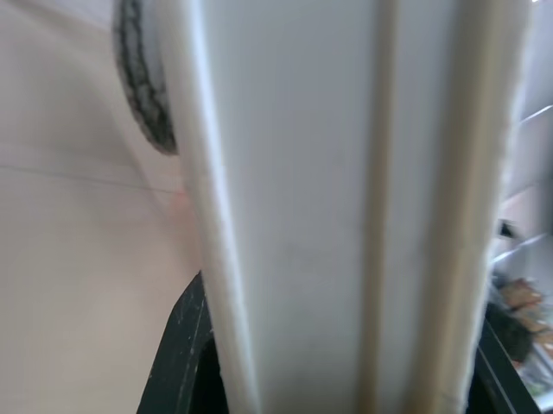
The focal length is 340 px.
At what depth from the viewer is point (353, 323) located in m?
0.057

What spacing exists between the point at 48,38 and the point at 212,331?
1.285 feet

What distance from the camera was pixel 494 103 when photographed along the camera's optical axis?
52 millimetres

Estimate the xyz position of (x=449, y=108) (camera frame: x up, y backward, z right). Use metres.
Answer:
(0.015, -0.052, 0.027)

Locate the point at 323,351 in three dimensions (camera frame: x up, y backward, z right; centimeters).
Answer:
(-2.5, -5.8, 0.8)

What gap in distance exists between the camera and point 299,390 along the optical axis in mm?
60

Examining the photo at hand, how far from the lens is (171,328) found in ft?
0.213

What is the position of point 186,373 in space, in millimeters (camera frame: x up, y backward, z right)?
(-28, -58, -15)

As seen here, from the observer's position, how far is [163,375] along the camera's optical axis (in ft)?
0.189

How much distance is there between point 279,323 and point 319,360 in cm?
1.0

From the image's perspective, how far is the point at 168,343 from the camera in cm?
6.2

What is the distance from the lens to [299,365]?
2.33 inches

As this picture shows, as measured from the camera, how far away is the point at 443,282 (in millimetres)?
58

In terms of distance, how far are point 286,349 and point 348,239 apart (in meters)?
0.022

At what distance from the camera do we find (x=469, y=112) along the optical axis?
0.052 metres

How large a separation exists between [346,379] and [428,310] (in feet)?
0.062

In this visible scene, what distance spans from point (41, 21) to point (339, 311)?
1.392ft
